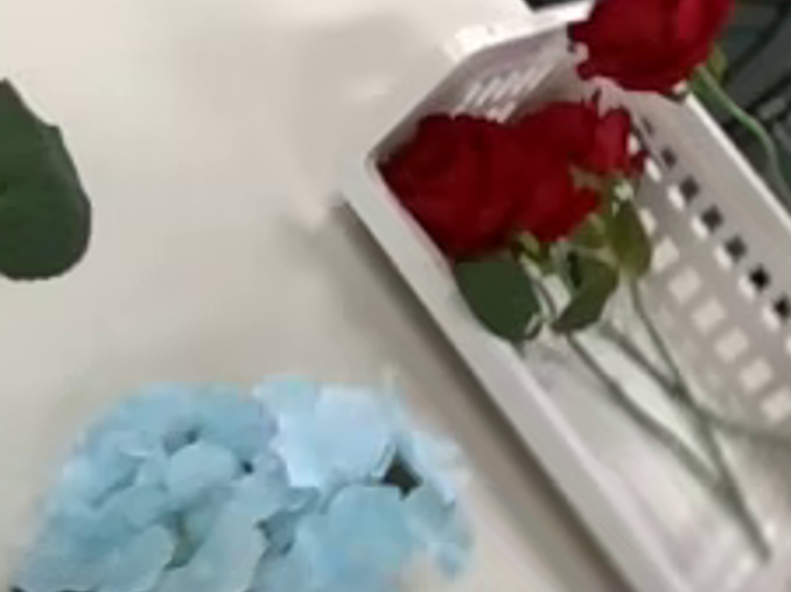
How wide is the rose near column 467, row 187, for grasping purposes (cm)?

Looks like 7.7 centimeters.

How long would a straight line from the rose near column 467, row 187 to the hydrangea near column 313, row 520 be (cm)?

29.9 centimeters

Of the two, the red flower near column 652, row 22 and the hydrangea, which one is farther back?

The red flower is farther.

